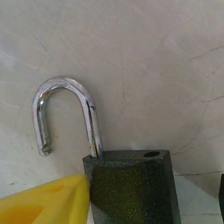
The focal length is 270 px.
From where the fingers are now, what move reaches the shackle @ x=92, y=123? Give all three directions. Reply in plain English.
Roughly 2.3 centimeters to the left, 1.7 centimeters up and 1.5 centimeters forward.
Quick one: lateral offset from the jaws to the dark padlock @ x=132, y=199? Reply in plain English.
Around 0.7 centimeters to the left.
